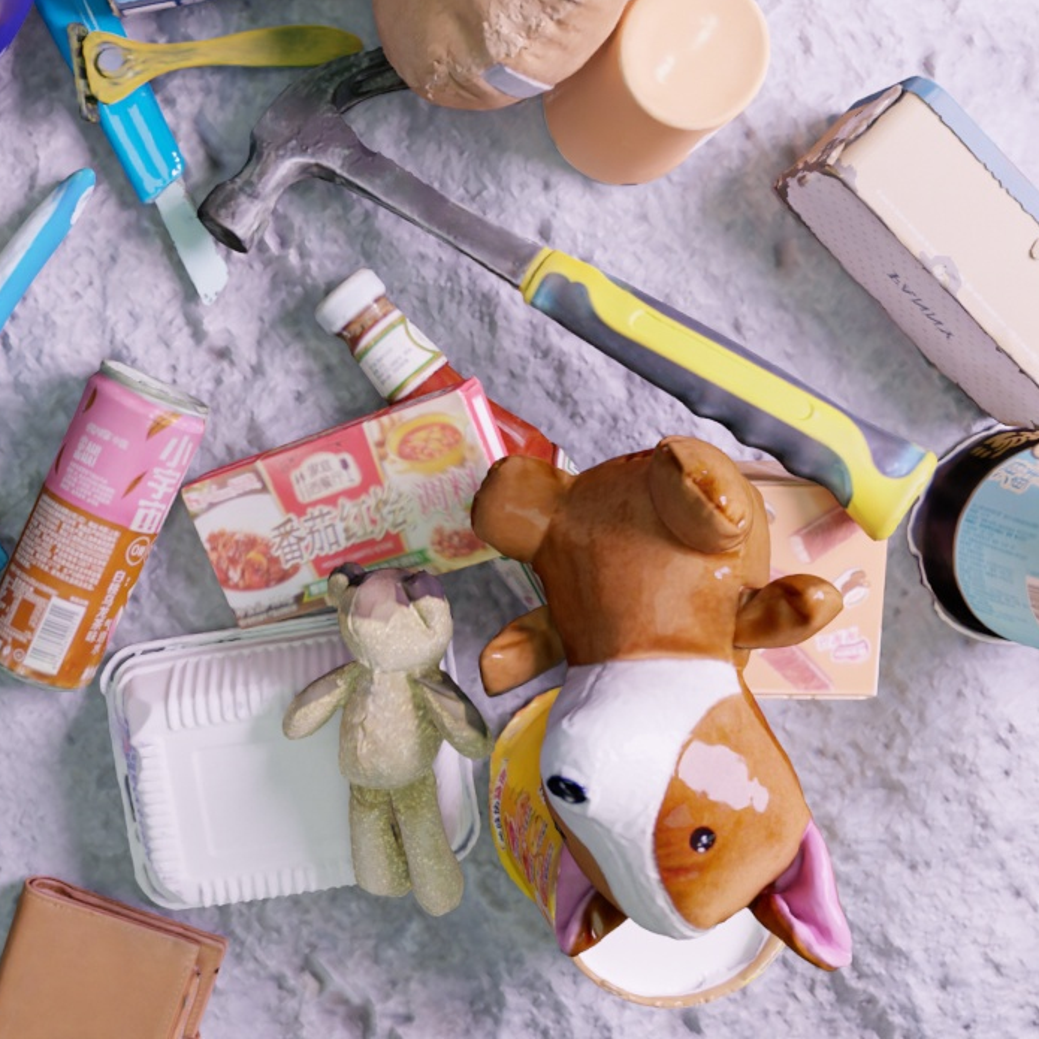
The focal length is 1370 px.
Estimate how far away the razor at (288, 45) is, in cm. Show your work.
Opposite edges: (71, 49), (361, 49)
Real size across the line of sight ≈ 13.0 cm
Size in pixels = 361 − 71 = 290 px
Depth = focal length × real size / size in pixels = 1370 × 13.0 / 290 = 61.4 cm
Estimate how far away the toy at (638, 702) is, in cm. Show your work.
Opposite edges: (671, 436), (671, 939)
Real size across the line of sight ≈ 19.1 cm
Size in pixels = 939 − 436 = 503 px
Depth = focal length × real size / size in pixels = 1370 × 19.1 / 503 = 52.0 cm
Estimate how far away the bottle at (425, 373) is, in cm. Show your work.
Opposite edges: (322, 299), (539, 600)
Real size across the line of sight ≈ 17.2 cm
Size in pixels = √((539 − 322)² + (600 − 299)²) = 371 px
Depth = focal length × real size / size in pixels = 1370 × 17.2 / 371 = 63.5 cm
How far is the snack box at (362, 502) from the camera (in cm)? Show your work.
Opposite edges: (204, 553), (506, 452)
Real size across the line of sight ≈ 14.3 cm
Size in pixels = √((506 − 204)² + (553 − 452)²) = 318 px
Depth = focal length × real size / size in pixels = 1370 × 14.3 / 318 = 61.6 cm
